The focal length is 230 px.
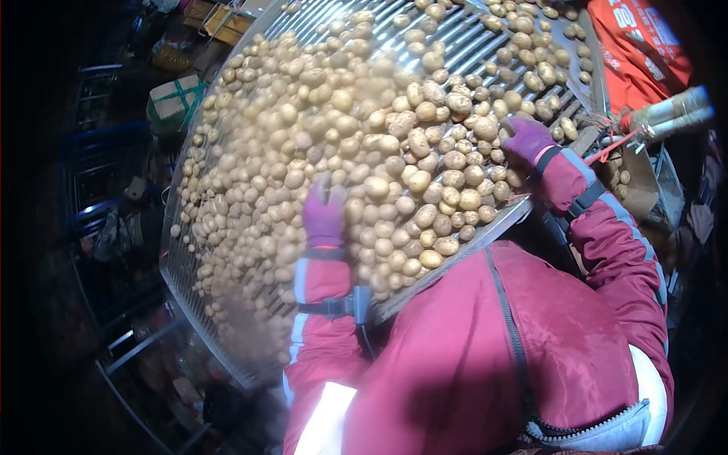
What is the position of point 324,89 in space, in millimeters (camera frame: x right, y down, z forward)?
(-117, -324, 443)

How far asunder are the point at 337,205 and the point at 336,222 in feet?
0.10

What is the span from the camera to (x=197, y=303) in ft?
3.19

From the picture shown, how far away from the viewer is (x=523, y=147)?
33.0cm

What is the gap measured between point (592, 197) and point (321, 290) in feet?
1.49

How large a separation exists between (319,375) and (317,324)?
3.87 inches

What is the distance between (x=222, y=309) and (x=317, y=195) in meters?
0.84

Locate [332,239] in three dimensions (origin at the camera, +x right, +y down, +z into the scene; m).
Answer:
(-0.077, 0.011, 0.393)

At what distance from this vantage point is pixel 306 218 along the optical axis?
401 mm

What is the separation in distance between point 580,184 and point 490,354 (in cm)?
27.6

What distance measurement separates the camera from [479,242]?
1.481ft

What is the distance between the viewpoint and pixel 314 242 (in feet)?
1.28

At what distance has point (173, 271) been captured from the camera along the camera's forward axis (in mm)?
992

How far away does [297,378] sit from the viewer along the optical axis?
27.2 centimetres

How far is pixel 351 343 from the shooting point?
1.161 ft

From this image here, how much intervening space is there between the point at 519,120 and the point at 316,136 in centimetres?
43.3

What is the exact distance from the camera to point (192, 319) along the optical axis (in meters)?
1.01

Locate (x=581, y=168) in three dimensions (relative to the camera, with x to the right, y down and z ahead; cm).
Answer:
(30.9, -9.8, 24.0)
